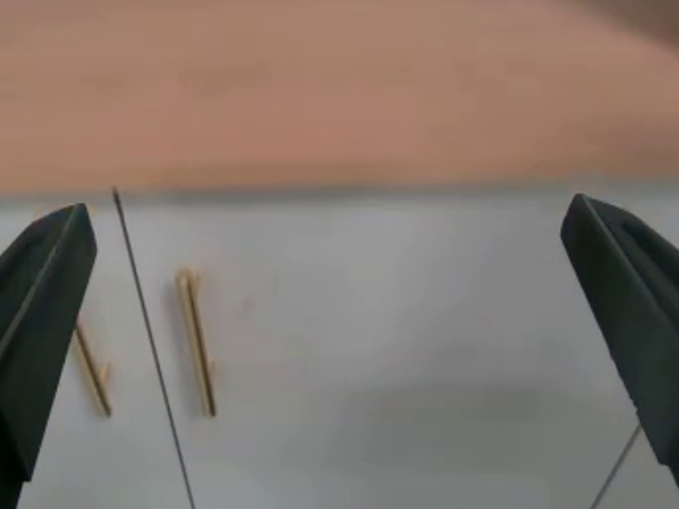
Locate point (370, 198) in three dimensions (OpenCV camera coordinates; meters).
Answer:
(0.017, -0.033, 0.377)

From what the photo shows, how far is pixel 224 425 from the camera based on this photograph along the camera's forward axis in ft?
1.82

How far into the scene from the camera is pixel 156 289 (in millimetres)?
422

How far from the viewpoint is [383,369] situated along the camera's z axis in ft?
1.67

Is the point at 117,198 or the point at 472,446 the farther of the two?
the point at 472,446

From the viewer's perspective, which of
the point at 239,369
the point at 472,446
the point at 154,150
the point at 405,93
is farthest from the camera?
the point at 472,446

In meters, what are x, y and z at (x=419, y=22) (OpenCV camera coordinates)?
(0.063, -0.186, 0.514)

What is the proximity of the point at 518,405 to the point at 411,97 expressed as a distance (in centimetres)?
29.2

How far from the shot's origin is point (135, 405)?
525 mm

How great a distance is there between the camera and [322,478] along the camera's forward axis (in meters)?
0.64

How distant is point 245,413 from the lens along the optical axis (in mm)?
541

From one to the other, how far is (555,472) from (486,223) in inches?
14.38

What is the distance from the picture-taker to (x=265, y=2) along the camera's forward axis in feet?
1.75

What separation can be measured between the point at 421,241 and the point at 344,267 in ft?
0.17

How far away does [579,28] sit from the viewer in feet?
1.69

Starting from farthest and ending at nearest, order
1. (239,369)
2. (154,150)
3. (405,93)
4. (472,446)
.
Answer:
(472,446) > (239,369) > (405,93) > (154,150)

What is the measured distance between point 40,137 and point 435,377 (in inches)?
13.51

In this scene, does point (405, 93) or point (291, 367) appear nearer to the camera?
point (405, 93)

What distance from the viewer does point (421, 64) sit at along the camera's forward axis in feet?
1.48

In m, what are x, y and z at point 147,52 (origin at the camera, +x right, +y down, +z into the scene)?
(-0.138, -0.145, 0.444)

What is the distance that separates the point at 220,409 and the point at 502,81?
34.0 cm

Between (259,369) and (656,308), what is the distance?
41.8cm

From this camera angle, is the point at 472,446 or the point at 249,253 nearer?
the point at 249,253
